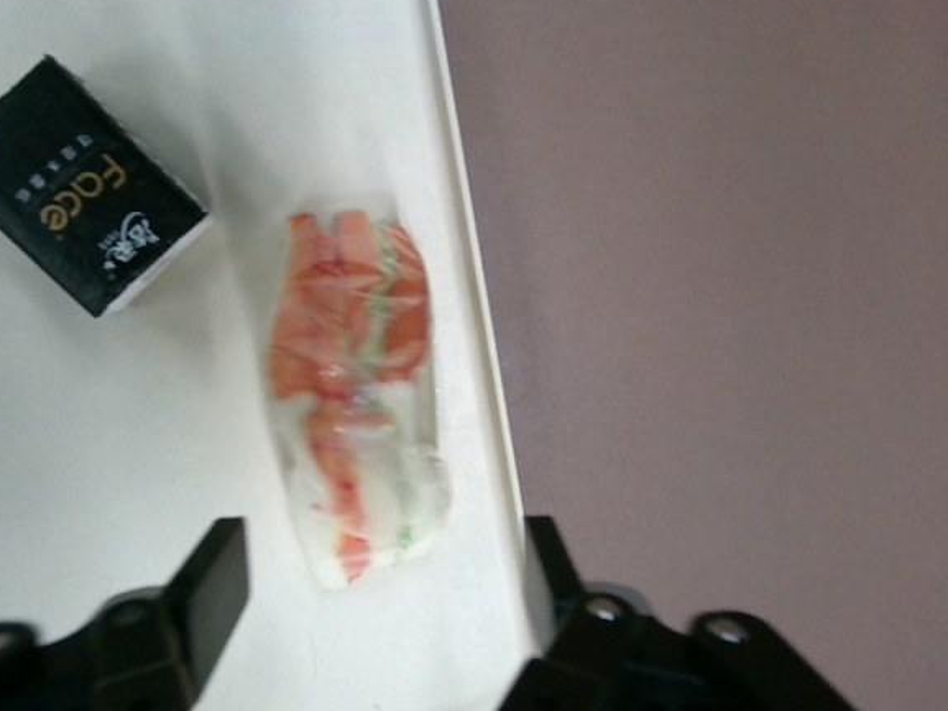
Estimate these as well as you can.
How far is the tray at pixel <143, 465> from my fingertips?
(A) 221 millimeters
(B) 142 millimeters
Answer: (B) 142 millimeters
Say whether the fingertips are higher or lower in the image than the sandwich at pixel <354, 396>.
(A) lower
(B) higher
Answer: (A) lower
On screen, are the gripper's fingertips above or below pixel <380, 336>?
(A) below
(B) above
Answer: (A) below
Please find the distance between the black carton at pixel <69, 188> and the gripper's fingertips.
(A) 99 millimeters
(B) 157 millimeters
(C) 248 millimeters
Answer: (B) 157 millimeters
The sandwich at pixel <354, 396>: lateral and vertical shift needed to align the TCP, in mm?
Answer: Left 18 millimeters / up 15 millimeters.
